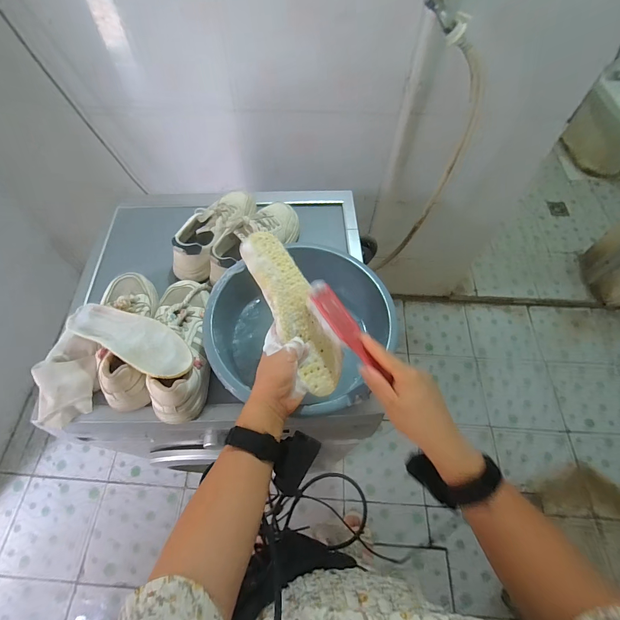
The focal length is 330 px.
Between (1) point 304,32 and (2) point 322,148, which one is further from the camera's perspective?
(2) point 322,148

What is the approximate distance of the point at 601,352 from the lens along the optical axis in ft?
5.18

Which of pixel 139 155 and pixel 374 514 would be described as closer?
pixel 139 155

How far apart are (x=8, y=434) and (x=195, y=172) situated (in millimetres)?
1294

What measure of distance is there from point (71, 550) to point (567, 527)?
1812mm

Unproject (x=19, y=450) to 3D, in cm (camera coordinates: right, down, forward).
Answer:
(-120.5, 58.2, 128.0)

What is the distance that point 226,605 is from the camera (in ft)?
0.96

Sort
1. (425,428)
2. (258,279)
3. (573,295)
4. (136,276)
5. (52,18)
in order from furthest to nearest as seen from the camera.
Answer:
(573,295), (52,18), (136,276), (258,279), (425,428)

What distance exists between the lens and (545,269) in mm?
1836

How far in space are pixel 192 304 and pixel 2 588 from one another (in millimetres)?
1340

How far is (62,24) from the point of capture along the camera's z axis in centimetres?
76.8

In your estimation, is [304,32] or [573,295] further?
[573,295]

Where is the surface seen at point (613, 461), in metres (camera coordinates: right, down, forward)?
(1.220, 0.615, 1.370)

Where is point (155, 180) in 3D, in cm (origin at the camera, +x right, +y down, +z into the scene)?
(-50.7, -42.0, 104.4)

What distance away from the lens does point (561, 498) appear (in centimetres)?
128.8

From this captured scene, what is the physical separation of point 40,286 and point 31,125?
64.4cm

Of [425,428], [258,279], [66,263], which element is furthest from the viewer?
[66,263]

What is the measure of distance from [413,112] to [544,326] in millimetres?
1304

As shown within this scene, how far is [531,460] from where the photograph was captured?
1.35m

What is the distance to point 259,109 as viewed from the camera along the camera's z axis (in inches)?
36.97

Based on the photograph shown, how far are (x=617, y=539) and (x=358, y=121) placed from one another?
171.2 cm

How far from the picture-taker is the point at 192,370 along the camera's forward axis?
19.65 inches

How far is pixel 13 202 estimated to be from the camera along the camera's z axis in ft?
3.98
